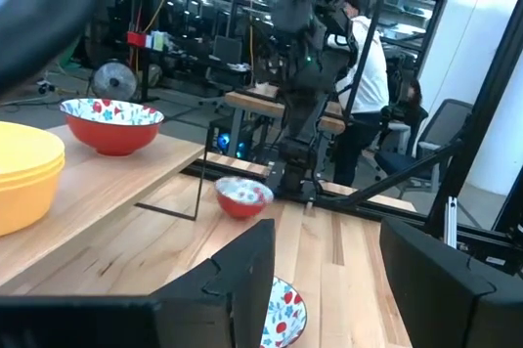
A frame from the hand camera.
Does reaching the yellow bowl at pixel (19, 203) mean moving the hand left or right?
left
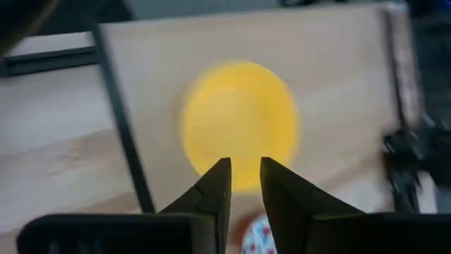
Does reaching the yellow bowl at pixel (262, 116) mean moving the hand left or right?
right
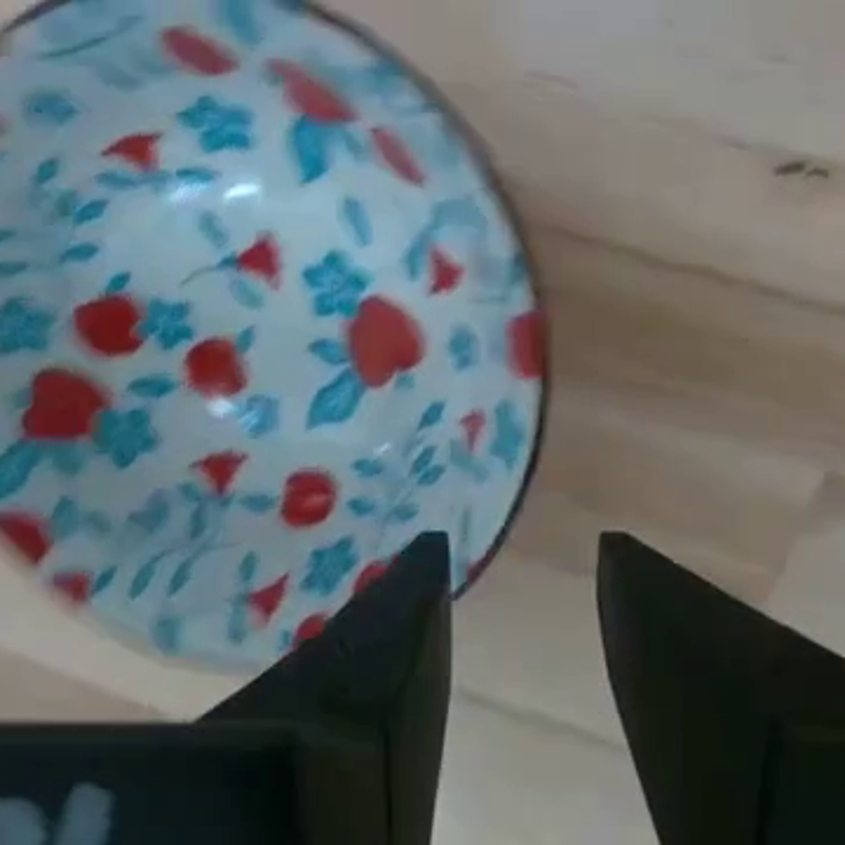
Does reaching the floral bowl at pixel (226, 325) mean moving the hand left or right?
left
